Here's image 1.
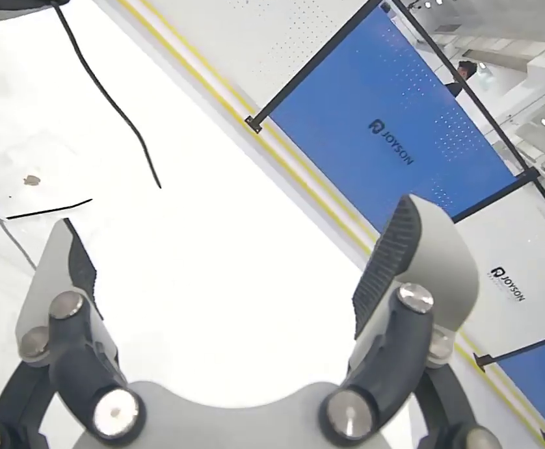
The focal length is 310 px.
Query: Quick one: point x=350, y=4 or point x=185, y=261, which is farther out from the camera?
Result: Point x=350, y=4.
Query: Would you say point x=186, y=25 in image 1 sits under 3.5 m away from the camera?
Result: Yes.
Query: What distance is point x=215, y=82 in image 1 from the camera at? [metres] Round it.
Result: Around 1.6 m.
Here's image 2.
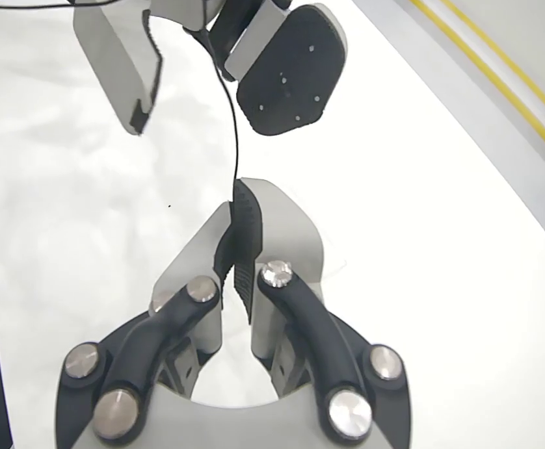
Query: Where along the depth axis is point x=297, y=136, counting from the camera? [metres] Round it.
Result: Around 0.4 m.
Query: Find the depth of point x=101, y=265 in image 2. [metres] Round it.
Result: Around 0.3 m.
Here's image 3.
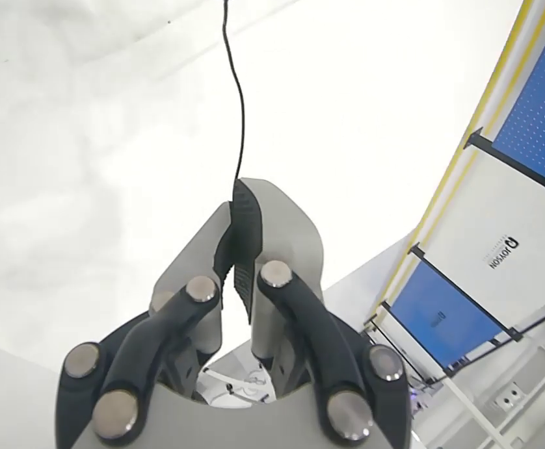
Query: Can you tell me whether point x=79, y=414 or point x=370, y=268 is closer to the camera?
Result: Point x=79, y=414.
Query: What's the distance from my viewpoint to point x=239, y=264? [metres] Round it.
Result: Around 0.1 m.
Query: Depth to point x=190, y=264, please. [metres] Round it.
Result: Around 0.1 m.
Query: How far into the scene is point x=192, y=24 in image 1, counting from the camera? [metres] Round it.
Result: Around 1.5 m.
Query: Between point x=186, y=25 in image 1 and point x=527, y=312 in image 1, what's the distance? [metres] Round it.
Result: Around 3.2 m.
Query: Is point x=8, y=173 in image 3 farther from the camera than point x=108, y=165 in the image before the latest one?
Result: No.
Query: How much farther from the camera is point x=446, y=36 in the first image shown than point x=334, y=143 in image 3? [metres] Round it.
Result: 5.0 m.
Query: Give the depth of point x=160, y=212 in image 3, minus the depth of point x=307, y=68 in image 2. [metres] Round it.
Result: 0.1 m.
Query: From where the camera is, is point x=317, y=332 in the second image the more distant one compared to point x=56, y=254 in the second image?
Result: No.
